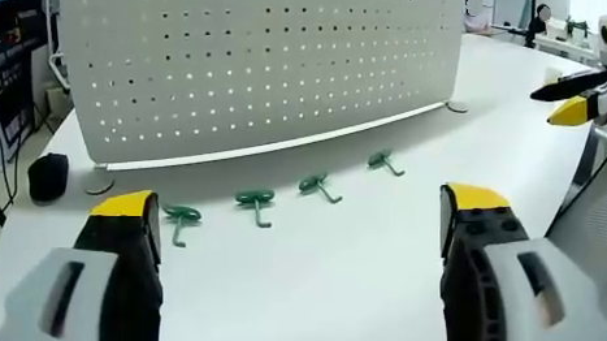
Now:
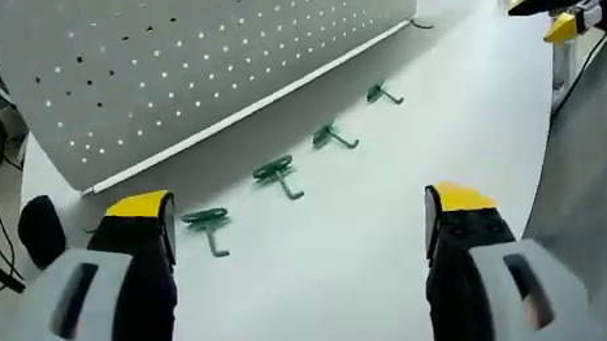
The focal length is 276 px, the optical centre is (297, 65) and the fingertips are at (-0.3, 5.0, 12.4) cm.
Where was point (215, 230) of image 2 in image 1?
[184, 226]
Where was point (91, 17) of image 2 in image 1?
[146, 33]
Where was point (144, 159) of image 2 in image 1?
[157, 159]
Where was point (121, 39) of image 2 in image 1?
[164, 57]
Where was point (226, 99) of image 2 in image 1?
[241, 133]
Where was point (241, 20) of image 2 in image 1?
[270, 68]
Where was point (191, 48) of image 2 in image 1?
[220, 81]
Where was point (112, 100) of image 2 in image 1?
[144, 102]
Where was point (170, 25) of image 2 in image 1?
[211, 56]
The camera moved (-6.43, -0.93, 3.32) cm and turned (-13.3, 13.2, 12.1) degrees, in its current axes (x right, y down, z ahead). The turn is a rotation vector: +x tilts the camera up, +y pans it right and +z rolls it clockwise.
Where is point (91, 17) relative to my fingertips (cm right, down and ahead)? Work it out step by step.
Same point in image 1: (146, 33)
Lens distortion: too large to triangulate
Estimated depth ~ 19.4 cm
Right of the camera ~ -18.5 cm
Down from the camera ~ -4.3 cm
Offset = (right, down, depth) - fingertips = (-18.5, -4.3, 19.4) - (-0.3, 5.0, 12.4) = (-18.2, -9.3, 7.0) cm
Between the fingers? no
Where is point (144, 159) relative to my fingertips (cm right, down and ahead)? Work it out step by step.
Same point in image 1: (157, 159)
Lens distortion: too large to triangulate
Estimated depth ~ 27.5 cm
Right of the camera ~ -18.0 cm
Down from the camera ~ 11.1 cm
Offset = (right, down, depth) - fingertips = (-18.0, 11.1, 27.5) - (-0.3, 5.0, 12.4) = (-17.7, 6.1, 15.1) cm
Between the fingers? no
